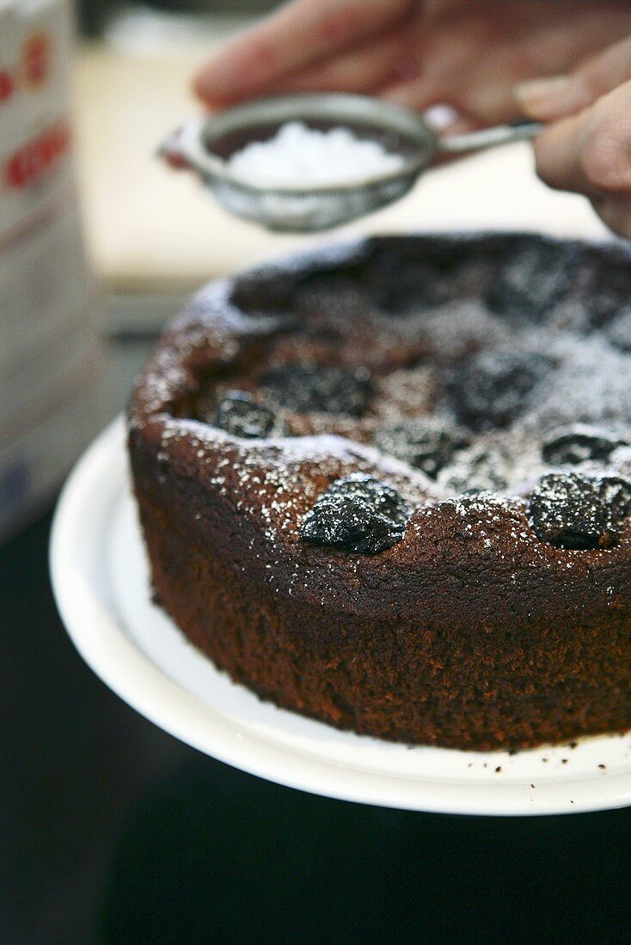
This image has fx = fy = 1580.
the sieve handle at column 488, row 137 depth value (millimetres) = 493
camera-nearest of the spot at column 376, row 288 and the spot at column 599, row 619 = spot at column 599, row 619
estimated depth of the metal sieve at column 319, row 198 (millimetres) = 496
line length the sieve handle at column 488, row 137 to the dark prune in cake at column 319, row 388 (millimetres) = 95
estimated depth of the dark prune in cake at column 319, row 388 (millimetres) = 501
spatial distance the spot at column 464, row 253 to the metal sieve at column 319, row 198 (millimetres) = 86
